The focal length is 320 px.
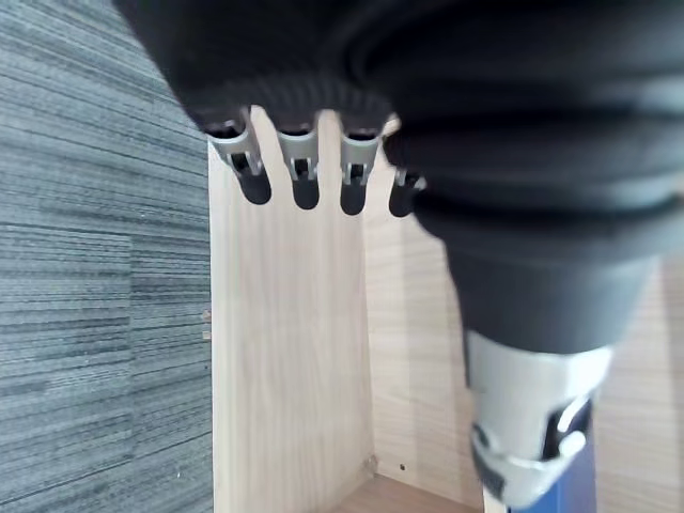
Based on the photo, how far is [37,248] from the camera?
0.382 meters

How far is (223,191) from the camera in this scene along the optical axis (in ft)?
1.766

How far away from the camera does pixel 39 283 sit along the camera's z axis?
0.380m

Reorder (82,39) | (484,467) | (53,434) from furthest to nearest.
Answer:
1. (82,39)
2. (53,434)
3. (484,467)

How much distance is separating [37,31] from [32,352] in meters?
0.394

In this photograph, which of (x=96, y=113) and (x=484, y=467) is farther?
(x=96, y=113)

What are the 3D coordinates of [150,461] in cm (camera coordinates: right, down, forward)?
(-28.0, 27.9, 45.3)

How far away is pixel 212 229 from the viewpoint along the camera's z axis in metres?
0.546

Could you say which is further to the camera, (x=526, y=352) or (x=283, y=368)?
(x=283, y=368)

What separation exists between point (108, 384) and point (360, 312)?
45.7 centimetres

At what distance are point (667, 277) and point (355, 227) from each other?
52.7 cm

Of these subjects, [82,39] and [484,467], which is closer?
[484,467]

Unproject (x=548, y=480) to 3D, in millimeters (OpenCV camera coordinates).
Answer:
(61, 66, 97)

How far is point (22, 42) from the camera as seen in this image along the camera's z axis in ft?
1.251

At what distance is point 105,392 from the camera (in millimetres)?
421

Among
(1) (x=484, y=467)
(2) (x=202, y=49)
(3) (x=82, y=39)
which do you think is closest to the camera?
(2) (x=202, y=49)

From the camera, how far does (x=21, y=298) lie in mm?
367

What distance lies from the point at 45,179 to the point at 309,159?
0.431 meters

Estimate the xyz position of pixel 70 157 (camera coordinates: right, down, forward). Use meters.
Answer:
(-0.358, -0.136, 0.414)

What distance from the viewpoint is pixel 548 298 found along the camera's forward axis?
2.43 inches

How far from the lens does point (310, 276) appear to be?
0.621 m

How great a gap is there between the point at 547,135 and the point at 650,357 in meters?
0.561

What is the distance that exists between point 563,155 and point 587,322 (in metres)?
0.036
